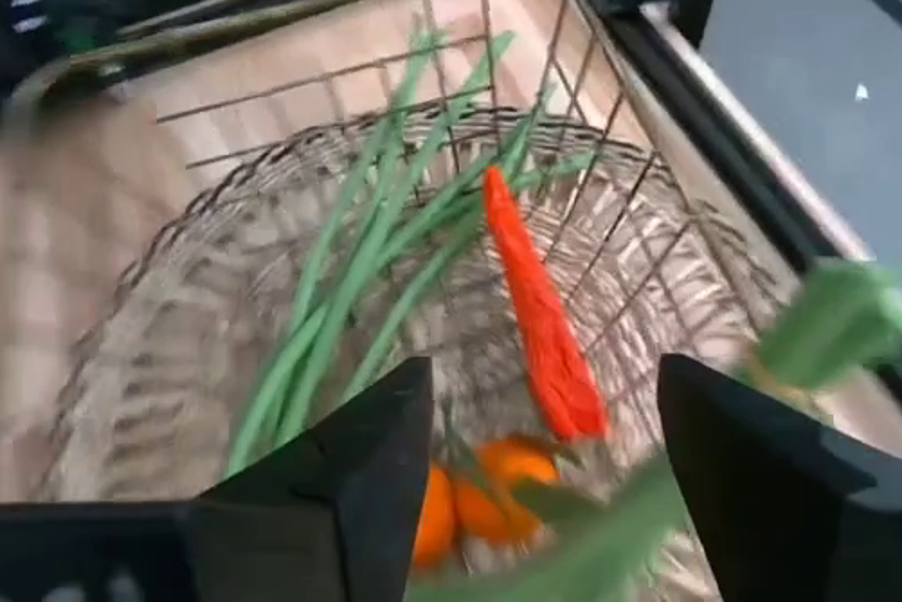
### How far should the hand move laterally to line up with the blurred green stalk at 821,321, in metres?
Roughly 0.065 metres right.

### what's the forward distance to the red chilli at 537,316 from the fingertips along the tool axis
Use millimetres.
Still 122 millimetres.

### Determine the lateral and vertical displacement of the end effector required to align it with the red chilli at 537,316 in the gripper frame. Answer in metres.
Move the gripper 0.004 metres right and 0.043 metres down.

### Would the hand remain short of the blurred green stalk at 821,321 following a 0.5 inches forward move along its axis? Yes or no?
yes

